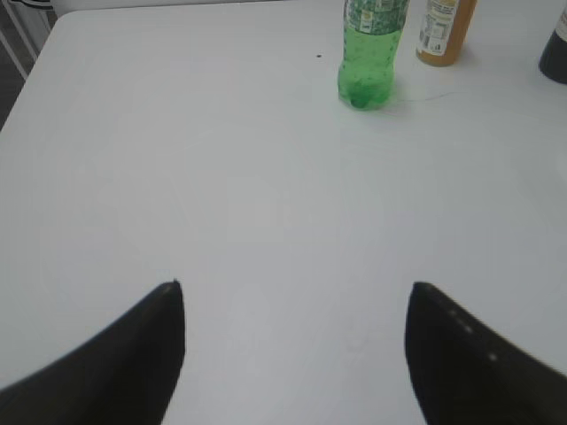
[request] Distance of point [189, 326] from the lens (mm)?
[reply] About 339 mm.
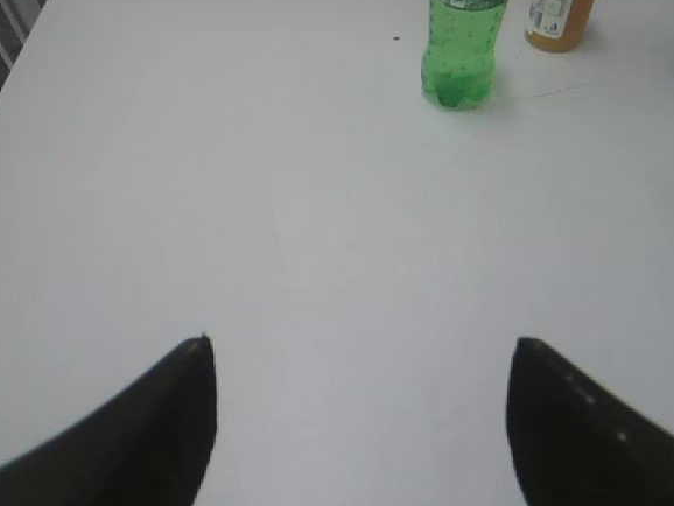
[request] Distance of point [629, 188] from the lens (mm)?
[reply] About 445 mm.
